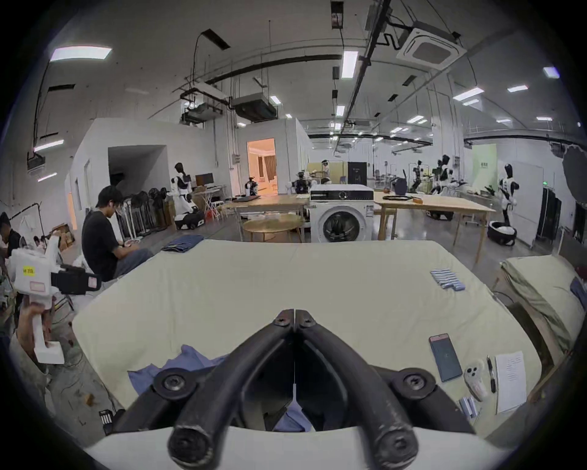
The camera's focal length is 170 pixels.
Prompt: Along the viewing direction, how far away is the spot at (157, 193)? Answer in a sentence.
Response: The depth of the spot at (157, 193) is 3679mm.

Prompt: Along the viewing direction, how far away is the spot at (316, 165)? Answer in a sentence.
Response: The depth of the spot at (316, 165) is 7066mm.

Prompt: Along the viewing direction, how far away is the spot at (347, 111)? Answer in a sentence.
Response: The depth of the spot at (347, 111) is 6286mm.

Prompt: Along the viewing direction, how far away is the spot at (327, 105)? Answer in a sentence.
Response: The depth of the spot at (327, 105) is 6551mm.

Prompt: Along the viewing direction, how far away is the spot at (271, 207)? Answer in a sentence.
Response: The depth of the spot at (271, 207) is 1645mm.

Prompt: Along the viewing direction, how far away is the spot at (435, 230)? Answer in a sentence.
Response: The depth of the spot at (435, 230) is 2753mm.

